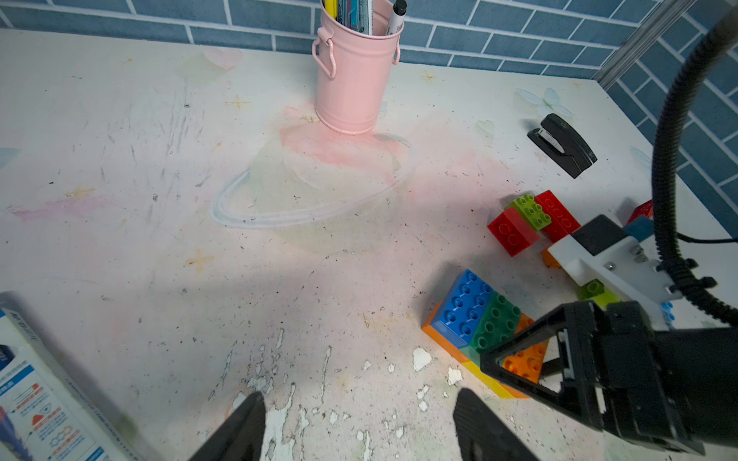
<question>Towing the blue brick at (454,322) and the black plastic stapler at (557,138) away from the lens together, is the black plastic stapler at (557,138) the trailing one?</question>
<answer>no</answer>
<question>Turned upside down by a half turn, would the image show the black plastic stapler at (557,138) in its right half?</question>
<answer>no</answer>
